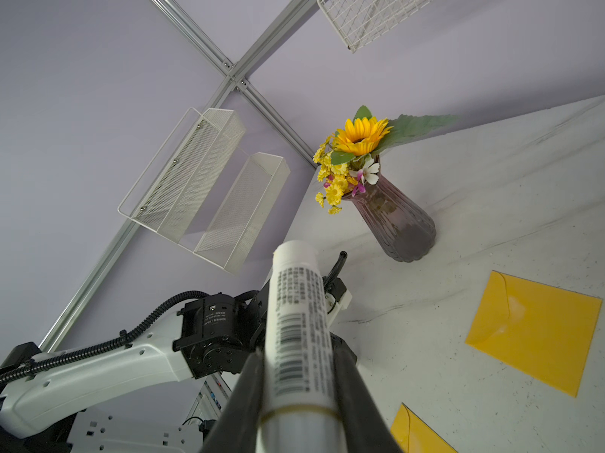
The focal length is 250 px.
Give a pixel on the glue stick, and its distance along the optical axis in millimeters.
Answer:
(297, 325), 87 millimeters

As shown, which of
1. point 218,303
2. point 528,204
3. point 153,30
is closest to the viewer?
point 218,303

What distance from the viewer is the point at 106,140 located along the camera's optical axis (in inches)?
23.39

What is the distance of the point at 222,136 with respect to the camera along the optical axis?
610mm

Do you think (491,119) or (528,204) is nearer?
(528,204)

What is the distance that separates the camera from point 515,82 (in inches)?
18.37

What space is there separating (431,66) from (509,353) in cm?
48.2

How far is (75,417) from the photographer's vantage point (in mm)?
329

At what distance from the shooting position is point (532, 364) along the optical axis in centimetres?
31.7

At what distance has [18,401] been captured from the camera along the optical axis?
10.26 inches

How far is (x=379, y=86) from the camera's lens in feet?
1.953

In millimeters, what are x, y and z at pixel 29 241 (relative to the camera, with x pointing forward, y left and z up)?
(524, 578, -29)

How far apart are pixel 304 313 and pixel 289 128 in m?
0.867

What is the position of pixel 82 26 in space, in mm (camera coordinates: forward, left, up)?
(556, 501, 424)

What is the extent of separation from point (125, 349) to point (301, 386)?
1.051 feet

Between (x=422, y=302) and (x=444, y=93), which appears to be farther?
(x=444, y=93)

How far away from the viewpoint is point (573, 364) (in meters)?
0.295

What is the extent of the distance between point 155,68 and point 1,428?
0.701 m
